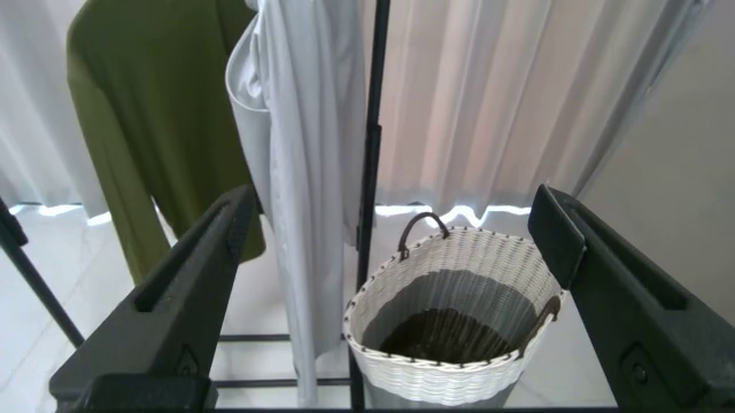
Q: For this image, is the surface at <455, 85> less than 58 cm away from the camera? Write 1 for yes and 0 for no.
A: 0
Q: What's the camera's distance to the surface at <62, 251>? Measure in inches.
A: About 52.5 in
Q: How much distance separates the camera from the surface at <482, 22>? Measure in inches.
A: About 46.6 in
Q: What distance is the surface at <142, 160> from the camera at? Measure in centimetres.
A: About 53.4 cm
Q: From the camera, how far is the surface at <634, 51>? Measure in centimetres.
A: About 135.3 cm
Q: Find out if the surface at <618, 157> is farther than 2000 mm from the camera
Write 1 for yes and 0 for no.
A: 0
